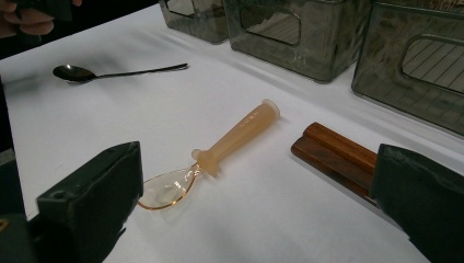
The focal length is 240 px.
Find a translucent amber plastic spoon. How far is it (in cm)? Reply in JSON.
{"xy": [166, 189], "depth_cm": 17.5}
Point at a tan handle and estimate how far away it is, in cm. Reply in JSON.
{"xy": [265, 114], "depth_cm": 19.4}
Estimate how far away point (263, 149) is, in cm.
18.7
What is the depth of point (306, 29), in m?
0.213
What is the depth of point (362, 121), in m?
0.190
